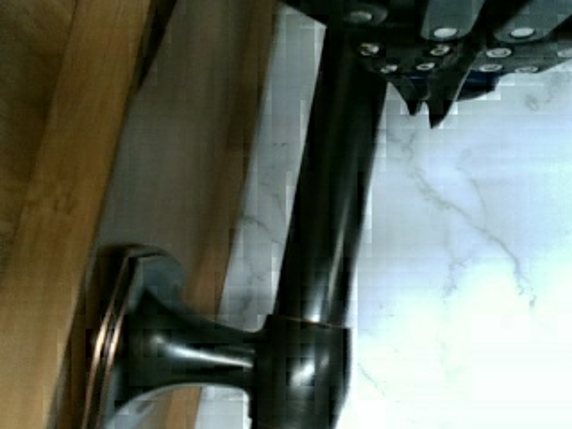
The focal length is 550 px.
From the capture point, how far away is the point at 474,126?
224mm

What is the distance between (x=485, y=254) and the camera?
21.6cm

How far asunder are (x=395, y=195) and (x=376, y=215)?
0.038ft

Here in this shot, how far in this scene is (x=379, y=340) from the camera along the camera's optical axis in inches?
8.50

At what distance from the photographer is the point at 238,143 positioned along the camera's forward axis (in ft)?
0.709

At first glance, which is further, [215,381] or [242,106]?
[242,106]

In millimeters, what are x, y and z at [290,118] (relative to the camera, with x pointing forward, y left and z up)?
(235, -2, 41)

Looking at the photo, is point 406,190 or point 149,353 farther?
point 406,190

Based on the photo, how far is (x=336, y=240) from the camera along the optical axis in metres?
0.142

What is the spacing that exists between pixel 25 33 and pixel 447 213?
16.6cm

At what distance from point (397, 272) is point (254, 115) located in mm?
88

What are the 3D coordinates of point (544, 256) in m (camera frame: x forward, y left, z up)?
(0.214, -0.102, -0.017)

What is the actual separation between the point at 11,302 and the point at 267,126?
0.142 m

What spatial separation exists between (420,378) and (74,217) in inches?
5.89

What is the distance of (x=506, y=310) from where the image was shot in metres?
0.212

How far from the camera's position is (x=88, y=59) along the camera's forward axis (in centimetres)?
11.6

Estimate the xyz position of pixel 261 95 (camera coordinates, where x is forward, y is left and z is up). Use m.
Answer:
(0.235, 0.010, 0.051)

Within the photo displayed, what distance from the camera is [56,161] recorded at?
115mm

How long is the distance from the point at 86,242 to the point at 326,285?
0.193 ft

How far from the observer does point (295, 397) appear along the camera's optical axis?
140 millimetres

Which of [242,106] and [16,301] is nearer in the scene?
[16,301]
